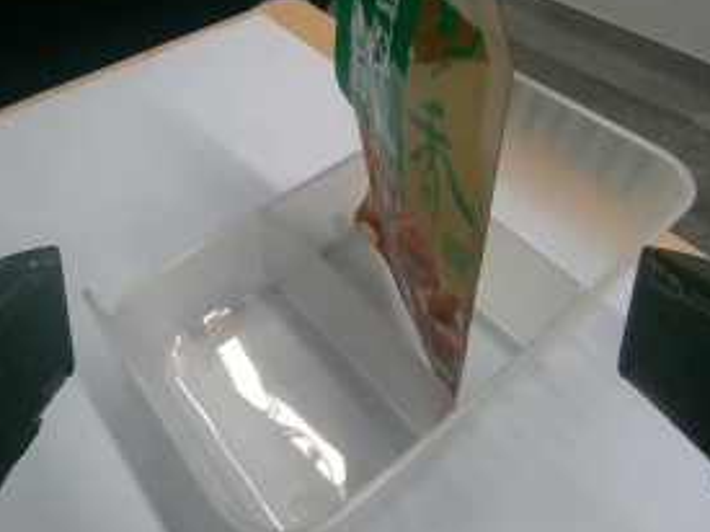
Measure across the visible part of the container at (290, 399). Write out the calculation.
Physical size ≈ 28.1 cm
Edge pixels: (127, 458), (684, 168)
Size in pixels = √((684 − 127)² + (458 − 168)²) = 628 px
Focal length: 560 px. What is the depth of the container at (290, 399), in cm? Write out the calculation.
Depth = focal length × physical size / size in pixels = 560 × 28.1 / 628 = 25.1 cm
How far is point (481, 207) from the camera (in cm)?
15.3
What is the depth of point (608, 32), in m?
1.55
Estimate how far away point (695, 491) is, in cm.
24.3
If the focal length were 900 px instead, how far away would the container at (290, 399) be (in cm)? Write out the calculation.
Depth = focal length × physical size / size in pixels = 900 × 28.1 / 628 = 40.3 cm
